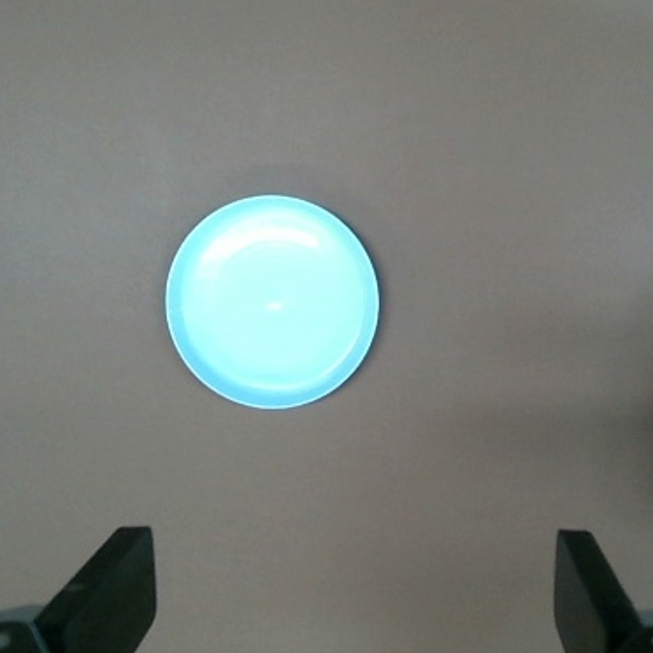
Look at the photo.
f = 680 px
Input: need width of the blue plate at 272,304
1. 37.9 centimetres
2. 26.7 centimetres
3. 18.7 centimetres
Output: 3
